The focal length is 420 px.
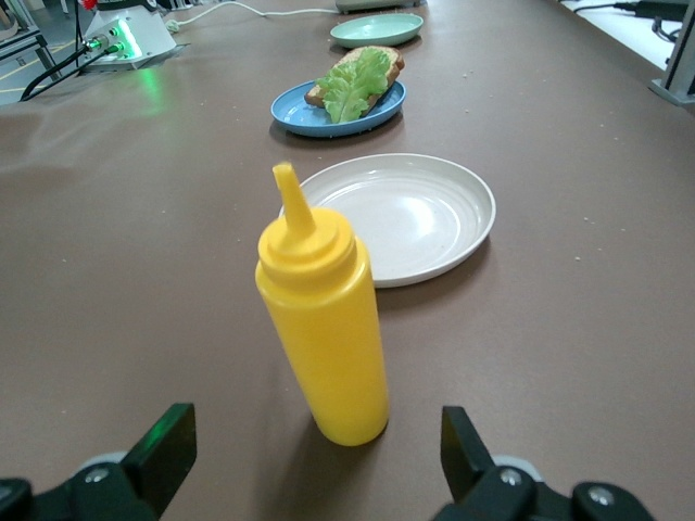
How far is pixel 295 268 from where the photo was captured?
0.152 metres

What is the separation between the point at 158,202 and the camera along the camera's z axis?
1.642 ft

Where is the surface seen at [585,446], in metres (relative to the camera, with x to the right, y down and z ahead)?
(0.133, 0.104, 0.235)

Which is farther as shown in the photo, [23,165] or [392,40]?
[392,40]

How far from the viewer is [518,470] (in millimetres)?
105

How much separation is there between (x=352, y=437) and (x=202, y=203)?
13.56 inches

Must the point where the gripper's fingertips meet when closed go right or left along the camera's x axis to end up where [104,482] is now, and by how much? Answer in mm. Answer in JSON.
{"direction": "left", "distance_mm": 50}

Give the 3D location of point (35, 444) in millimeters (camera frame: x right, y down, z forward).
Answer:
(-211, 122, 280)

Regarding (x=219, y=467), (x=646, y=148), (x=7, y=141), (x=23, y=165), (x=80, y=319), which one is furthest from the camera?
(x=7, y=141)

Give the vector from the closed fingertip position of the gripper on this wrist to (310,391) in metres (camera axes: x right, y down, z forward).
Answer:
(-0.010, 0.006, 0.049)

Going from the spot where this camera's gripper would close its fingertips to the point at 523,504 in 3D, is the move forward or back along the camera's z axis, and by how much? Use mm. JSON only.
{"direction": "back", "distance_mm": 69}

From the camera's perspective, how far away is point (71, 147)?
663 millimetres

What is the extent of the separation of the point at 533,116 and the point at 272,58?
23.57 inches

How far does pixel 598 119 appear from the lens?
52.1cm

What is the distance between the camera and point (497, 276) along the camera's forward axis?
0.343 m

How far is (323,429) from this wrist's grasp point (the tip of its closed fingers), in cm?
9.2

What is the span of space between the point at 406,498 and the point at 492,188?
31.7 centimetres

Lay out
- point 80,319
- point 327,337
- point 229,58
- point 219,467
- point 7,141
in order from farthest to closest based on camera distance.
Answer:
1. point 229,58
2. point 7,141
3. point 80,319
4. point 219,467
5. point 327,337

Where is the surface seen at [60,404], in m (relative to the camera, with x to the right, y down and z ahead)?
(-0.210, 0.103, 0.301)

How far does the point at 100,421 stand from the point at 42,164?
514 mm

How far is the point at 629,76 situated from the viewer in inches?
23.97

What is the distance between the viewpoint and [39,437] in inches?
11.13

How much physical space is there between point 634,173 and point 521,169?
109 millimetres

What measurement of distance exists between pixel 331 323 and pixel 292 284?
25 mm

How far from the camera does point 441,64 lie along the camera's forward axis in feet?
2.428

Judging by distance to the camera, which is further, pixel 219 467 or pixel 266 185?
pixel 266 185

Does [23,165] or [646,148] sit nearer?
[646,148]
